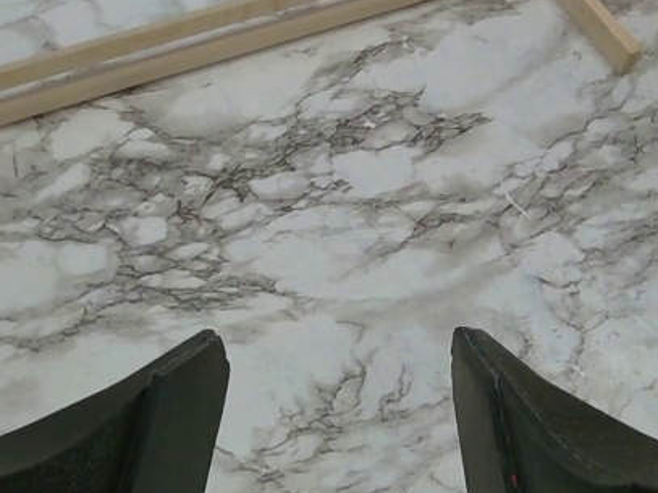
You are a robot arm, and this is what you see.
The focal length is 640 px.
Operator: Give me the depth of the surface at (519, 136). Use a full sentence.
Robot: The surface at (519, 136) is at a depth of 46.1 cm.
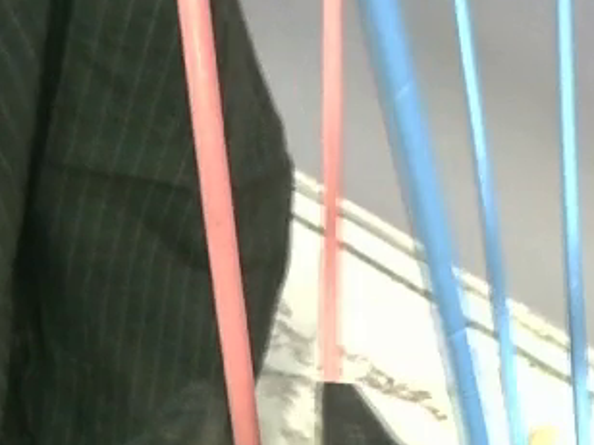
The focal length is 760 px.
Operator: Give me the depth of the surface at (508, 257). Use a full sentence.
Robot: The surface at (508, 257) is at a depth of 56.6 cm.
